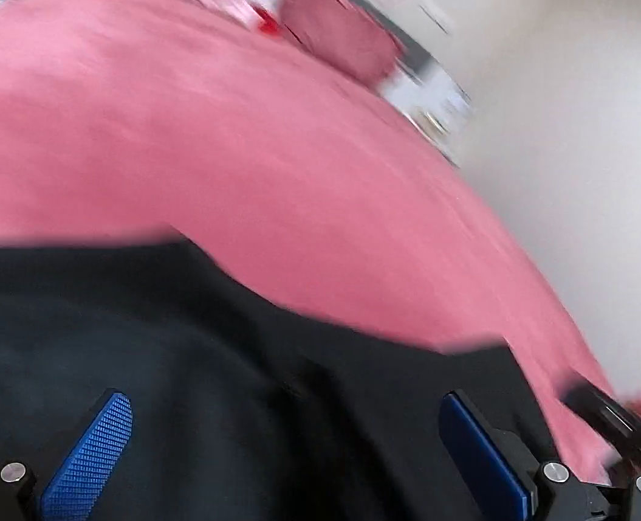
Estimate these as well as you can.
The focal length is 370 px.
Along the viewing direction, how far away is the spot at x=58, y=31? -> 350 mm.
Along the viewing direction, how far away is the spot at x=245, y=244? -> 278 mm.
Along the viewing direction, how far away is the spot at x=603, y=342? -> 1519 mm.
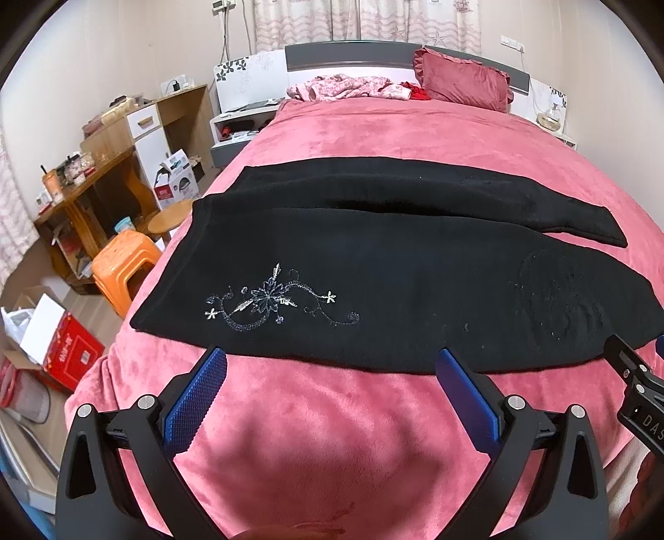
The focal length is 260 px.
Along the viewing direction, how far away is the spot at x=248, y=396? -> 190 mm.
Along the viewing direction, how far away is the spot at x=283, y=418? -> 177 mm.
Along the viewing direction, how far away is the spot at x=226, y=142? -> 1492 mm.
